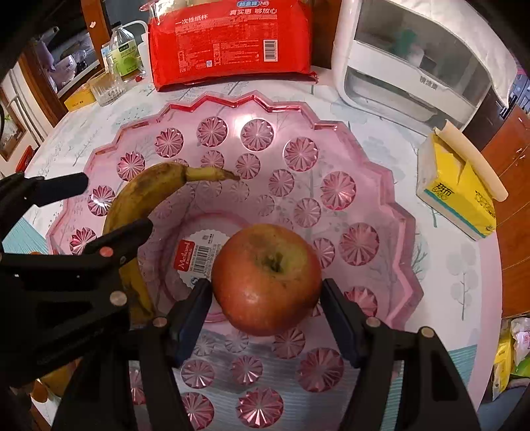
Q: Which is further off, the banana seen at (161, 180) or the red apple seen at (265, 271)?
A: banana
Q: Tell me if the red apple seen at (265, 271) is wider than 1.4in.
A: Yep
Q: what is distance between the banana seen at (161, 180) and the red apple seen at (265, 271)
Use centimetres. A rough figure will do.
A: 12
